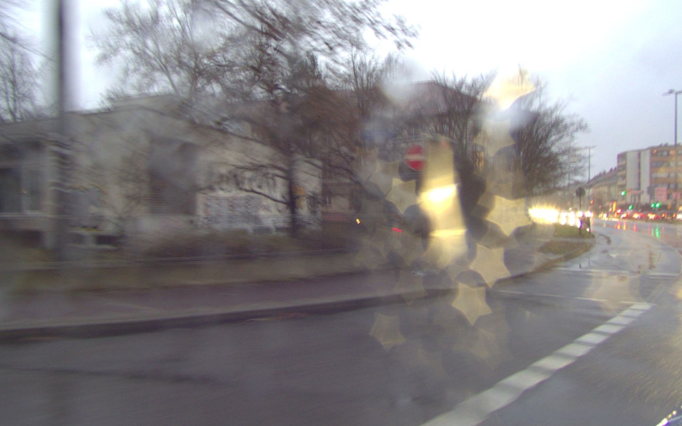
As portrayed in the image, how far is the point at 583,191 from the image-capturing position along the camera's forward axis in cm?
2953

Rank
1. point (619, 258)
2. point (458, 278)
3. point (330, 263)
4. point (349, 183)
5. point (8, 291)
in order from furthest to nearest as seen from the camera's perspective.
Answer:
point (619, 258), point (349, 183), point (458, 278), point (330, 263), point (8, 291)

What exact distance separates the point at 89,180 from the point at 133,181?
7.40 feet

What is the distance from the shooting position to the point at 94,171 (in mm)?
14011

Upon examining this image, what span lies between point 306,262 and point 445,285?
9.81ft

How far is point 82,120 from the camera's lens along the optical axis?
16.3 meters

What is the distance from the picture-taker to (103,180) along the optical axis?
16.0 m

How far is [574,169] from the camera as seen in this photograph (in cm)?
3713

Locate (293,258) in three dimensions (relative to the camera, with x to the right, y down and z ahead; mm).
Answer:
(-1022, 940, 9490)

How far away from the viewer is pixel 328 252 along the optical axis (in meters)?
10.0

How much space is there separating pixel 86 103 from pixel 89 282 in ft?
26.3

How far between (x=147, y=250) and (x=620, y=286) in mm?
9746

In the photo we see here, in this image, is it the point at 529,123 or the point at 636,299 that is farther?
the point at 529,123

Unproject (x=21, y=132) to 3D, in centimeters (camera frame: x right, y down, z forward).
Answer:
(-731, -177, 965)

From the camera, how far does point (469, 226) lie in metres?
16.2

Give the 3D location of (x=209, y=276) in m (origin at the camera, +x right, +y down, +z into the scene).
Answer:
(-2.54, 1.18, 8.44)

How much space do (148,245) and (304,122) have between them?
5533mm

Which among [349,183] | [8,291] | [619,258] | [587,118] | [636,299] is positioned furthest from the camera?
[587,118]

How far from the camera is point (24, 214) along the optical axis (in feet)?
23.6

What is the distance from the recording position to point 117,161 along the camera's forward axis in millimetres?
15687

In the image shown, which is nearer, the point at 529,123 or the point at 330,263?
the point at 330,263

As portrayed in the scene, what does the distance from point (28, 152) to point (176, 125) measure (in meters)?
4.31
